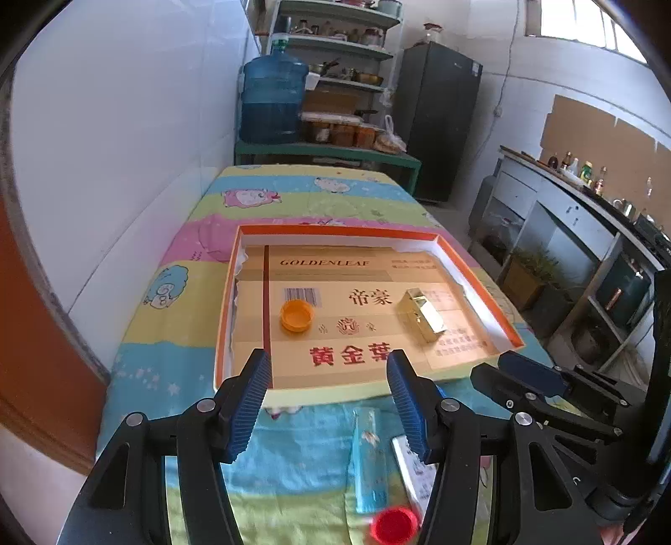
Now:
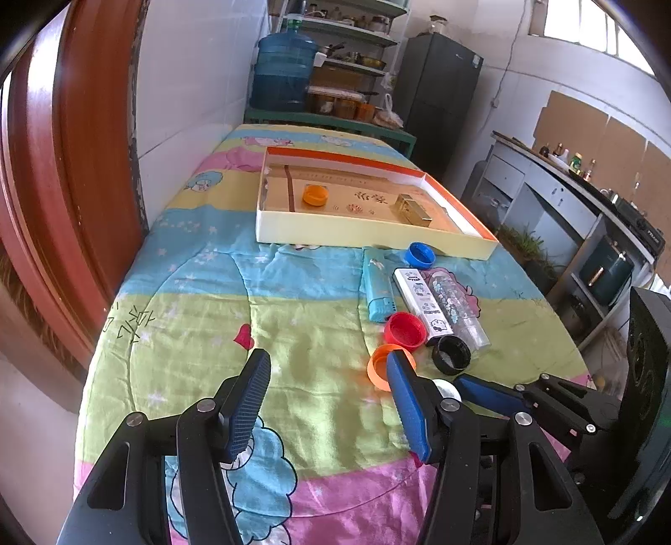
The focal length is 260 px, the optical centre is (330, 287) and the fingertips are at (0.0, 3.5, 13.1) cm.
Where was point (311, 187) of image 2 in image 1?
[291, 304]
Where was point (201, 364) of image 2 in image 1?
out of view
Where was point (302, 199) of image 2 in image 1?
[281, 323]
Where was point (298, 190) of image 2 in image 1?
[275, 305]
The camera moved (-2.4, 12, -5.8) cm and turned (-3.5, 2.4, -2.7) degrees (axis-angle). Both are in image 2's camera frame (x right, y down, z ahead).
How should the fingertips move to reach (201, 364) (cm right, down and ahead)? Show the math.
In image 1: out of view, so can't triangulate
Depth by eye ~ 13.7 cm
Right of the camera ~ -7.7 cm
Down from the camera ~ 4.6 cm
From the fingertips = (right, down, depth) - fingertips = (-7.7, 4.6, 13.7) - (0.0, 3.5, 13.1) = (-7.7, 1.1, 0.6) cm
Between the fingers? no
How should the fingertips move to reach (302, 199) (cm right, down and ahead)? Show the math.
In image 1: (281, 323)
Lens distortion: small
Without the rotation = (281, 323) rotated by (3.5, -2.4, 2.7) degrees = (269, 305)
Shift in y = 305 - 199 = 106 px
Pixels from centre = 305 - 287 = 18 px
Depth = (focal length * move down - pixels from centre * move ahead) / shift = (260 * 12 - 18 * (-5.8)) / 106 = (3120 - (-104.4)) / 106 = 3224.4 / 106 = 30.4 cm
Right of the camera ~ -3.4 cm
Down from the camera ~ -10.8 cm
From the fingertips = (right, down, depth) - fingertips = (-3.4, -10.8, 30.4) - (0.0, 3.5, 13.1) = (-3.4, -14.3, 17.3) cm
Between the fingers? no
